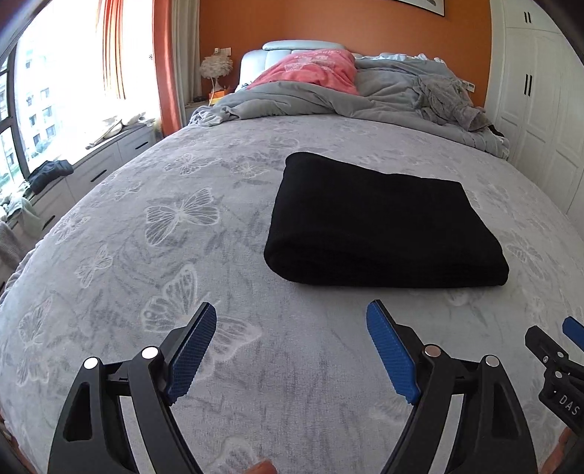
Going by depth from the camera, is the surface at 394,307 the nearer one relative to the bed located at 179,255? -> Yes.
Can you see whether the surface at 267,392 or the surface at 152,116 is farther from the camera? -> Between the surface at 267,392 and the surface at 152,116, the more distant from the lens is the surface at 152,116.
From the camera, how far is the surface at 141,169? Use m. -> Seen from the camera, the surface at 141,169 lies at a depth of 0.445m.
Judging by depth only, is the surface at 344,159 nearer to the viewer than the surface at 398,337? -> No.
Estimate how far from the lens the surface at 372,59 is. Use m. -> The distance from the camera to the surface at 372,59 is 1.200m.
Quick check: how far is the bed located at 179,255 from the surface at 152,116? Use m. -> The 3D distance between the bed located at 179,255 and the surface at 152,116 comes to 1.777m.
